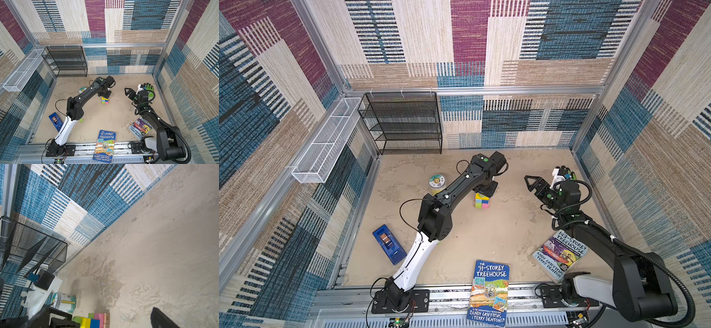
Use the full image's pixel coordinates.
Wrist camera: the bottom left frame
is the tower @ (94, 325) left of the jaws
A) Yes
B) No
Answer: A) Yes
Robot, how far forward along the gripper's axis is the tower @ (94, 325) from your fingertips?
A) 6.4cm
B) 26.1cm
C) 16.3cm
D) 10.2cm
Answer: D) 10.2cm
